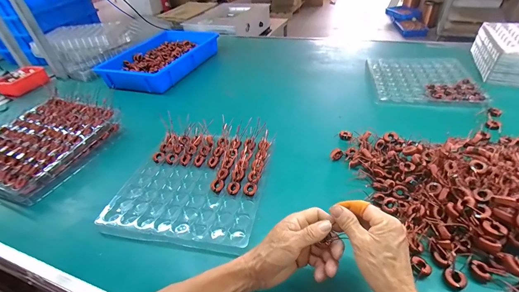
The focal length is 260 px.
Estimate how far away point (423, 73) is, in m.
0.813
